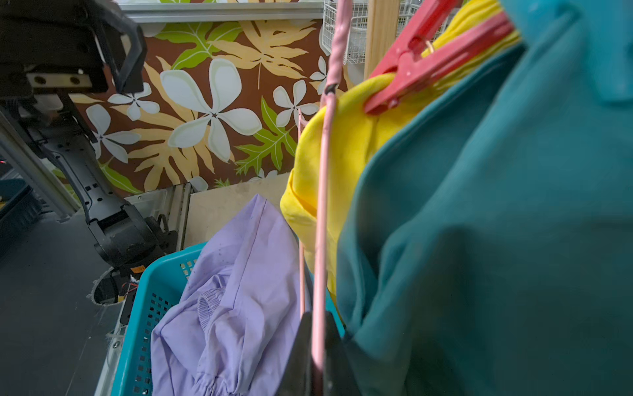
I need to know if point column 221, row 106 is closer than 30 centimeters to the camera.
No.
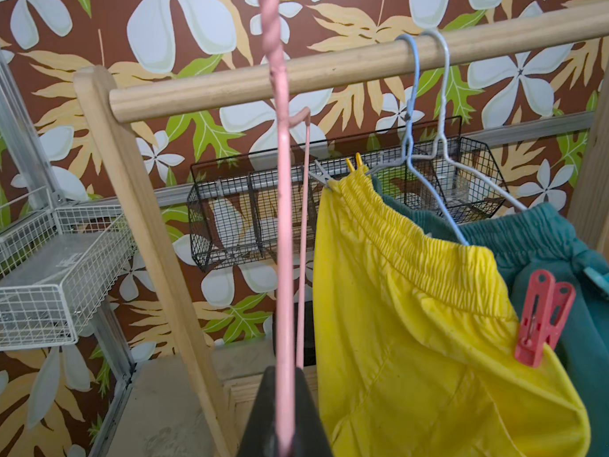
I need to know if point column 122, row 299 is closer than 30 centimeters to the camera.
No.
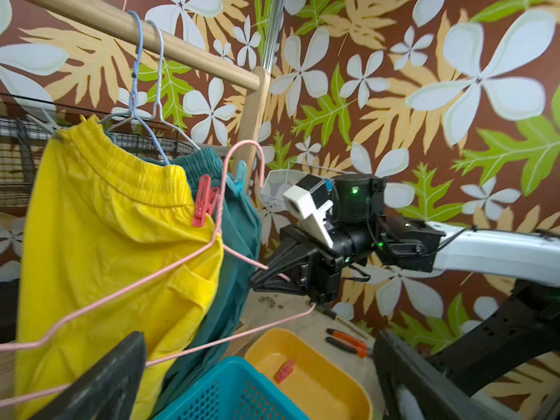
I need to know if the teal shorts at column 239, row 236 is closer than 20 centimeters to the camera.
No.
